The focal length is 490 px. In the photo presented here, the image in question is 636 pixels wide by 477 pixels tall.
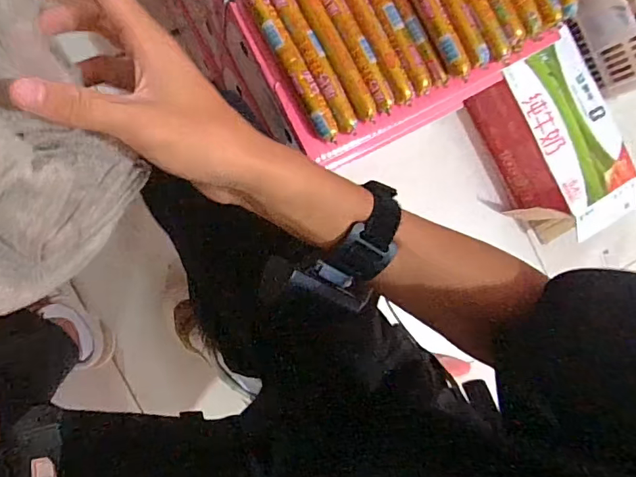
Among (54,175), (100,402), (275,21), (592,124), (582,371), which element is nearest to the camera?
(54,175)

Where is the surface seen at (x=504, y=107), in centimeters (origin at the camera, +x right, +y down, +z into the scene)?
(33.2, -23.6, 90.2)

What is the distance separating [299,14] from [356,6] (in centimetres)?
6.4

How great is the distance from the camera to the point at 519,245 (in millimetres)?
1004

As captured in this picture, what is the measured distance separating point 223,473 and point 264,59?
43.3 centimetres

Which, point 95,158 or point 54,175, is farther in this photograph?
point 95,158

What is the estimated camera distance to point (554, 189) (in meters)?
0.899

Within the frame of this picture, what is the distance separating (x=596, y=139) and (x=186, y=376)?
842mm

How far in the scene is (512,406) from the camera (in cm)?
41.4

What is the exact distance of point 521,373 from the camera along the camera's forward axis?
0.410 meters

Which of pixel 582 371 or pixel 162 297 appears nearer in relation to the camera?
pixel 582 371

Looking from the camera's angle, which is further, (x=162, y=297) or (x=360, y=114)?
(x=162, y=297)

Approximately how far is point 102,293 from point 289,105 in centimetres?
50.8

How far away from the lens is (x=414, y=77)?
0.550 meters

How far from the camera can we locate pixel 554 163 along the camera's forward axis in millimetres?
882

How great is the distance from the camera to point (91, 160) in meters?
0.268

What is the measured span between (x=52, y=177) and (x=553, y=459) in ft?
1.301

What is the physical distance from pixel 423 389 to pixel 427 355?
1.24 inches

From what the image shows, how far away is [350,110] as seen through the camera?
532 millimetres

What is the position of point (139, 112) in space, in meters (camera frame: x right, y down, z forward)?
(-0.090, -0.063, 0.237)

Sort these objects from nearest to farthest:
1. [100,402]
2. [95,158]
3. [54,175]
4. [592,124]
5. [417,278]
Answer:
[54,175]
[95,158]
[417,278]
[100,402]
[592,124]

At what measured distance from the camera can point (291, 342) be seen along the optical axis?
525 mm

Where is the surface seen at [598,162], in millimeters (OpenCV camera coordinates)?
(493, -136, 903)
